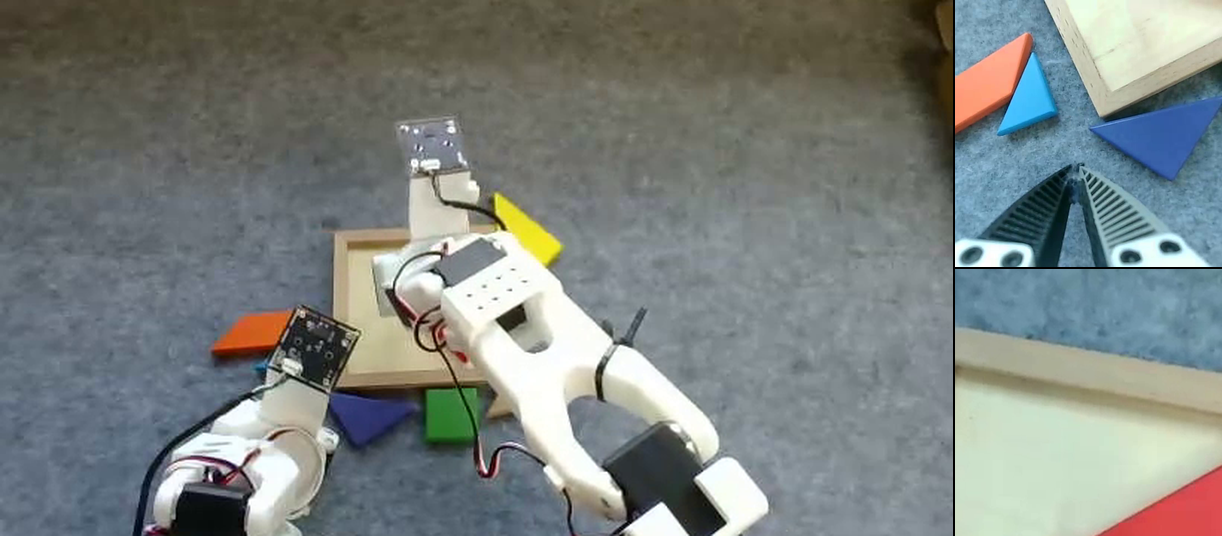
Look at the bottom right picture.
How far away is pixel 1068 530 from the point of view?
145 millimetres

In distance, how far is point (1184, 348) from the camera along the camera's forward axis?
0.150m

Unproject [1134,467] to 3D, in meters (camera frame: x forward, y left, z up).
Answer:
(0.145, -0.012, -0.017)

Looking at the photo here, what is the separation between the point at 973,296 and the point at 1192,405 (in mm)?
71

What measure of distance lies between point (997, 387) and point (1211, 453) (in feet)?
0.202

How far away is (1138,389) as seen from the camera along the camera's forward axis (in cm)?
14.2

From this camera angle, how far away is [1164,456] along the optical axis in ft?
0.474

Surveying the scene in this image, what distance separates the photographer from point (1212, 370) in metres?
0.148

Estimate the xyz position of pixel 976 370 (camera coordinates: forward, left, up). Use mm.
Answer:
(154, 32, 9)

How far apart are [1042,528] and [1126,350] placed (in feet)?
0.178

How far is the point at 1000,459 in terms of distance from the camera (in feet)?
0.496

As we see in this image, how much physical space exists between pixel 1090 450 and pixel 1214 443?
0.108 feet

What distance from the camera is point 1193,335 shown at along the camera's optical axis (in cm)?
15.0

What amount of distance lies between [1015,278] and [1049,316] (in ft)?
0.050

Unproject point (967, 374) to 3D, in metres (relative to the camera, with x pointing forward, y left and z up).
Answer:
(0.154, 0.034, 0.008)

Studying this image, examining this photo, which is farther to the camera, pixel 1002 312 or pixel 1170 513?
pixel 1002 312

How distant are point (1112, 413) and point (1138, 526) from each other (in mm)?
31

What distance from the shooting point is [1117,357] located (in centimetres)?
14.4

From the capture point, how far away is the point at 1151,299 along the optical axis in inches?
6.02
